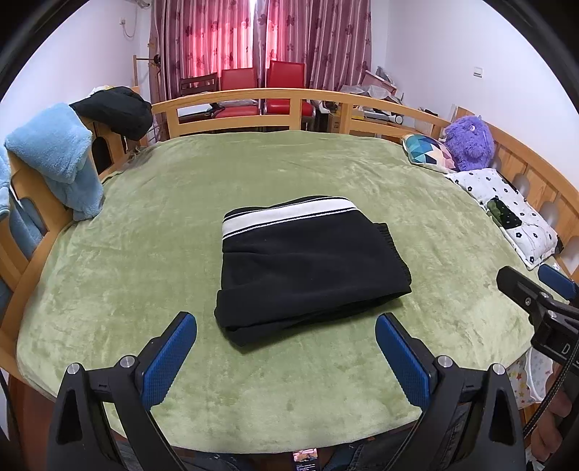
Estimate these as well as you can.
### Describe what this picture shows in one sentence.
A dark folded cloth lies in the middle of a bed-like surface with a pale green cover and wooden rails, with other fabric items around the edges and black and blue gripper parts in front.

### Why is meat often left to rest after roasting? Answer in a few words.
To help it keep its juices

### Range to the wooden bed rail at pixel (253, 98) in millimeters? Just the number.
905

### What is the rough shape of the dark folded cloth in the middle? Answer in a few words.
Roughly rectangular

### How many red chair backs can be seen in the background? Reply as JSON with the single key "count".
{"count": 2}

